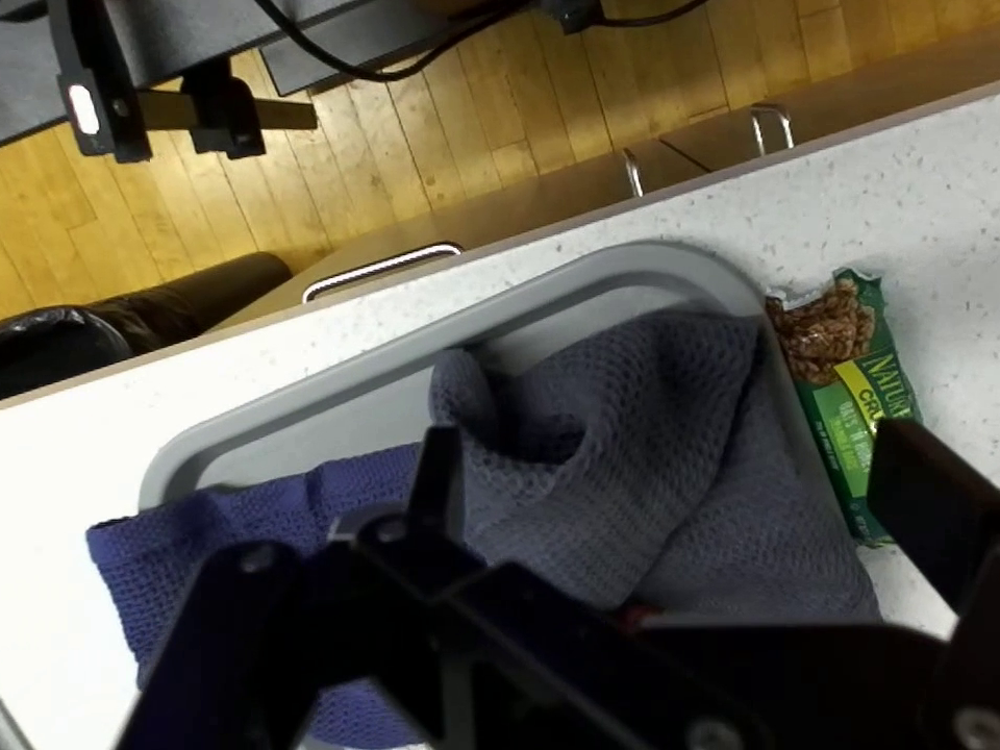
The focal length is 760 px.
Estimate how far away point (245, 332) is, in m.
0.34
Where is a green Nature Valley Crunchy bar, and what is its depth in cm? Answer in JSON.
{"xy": [853, 386], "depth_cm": 30.7}
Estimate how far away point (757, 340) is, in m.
0.30
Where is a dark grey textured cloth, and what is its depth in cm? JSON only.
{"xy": [640, 496], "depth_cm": 26.8}
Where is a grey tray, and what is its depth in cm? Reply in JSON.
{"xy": [348, 413], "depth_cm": 34.9}
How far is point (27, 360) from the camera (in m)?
0.78
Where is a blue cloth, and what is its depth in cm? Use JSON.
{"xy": [149, 548], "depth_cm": 33.7}
